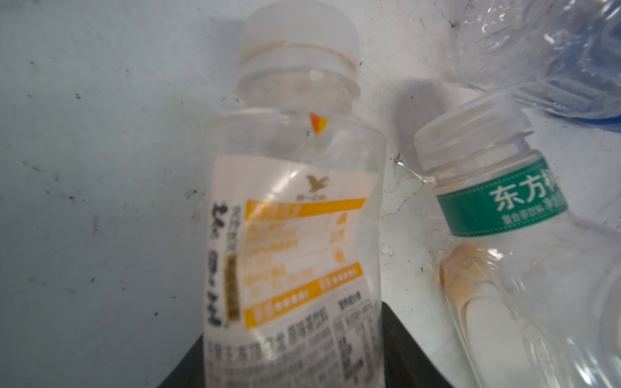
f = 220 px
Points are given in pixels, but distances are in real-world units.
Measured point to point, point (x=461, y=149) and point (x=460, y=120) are 1.1 cm apart.
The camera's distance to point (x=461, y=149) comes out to 9.5 cm.
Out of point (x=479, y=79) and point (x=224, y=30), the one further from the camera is point (x=479, y=79).
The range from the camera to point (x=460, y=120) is 9.5 cm.
